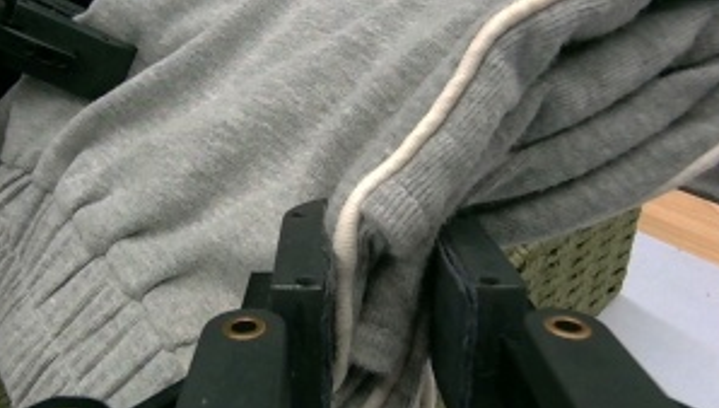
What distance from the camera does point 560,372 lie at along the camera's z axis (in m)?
0.06

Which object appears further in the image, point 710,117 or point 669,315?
point 669,315

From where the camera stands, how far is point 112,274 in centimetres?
14.6

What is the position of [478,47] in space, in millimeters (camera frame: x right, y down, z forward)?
(19, -25, 84)

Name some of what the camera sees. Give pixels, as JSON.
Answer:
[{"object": "pale cord", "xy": [493, 35]}]

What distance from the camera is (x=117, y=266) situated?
146 mm

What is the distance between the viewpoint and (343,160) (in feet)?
0.35

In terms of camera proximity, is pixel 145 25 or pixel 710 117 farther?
pixel 145 25

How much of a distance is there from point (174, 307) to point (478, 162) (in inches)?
3.24

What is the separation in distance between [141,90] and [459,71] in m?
0.12

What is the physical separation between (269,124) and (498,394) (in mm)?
78

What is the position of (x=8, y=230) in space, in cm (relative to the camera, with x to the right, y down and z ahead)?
(-12.1, 0.9, 17.3)

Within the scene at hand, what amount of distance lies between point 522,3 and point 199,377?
0.239ft

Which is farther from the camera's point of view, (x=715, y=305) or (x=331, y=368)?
(x=715, y=305)

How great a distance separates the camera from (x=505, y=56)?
84 mm

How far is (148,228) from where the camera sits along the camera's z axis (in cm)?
14.3

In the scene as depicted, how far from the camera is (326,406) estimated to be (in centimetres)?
7.9

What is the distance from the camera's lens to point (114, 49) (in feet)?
0.57
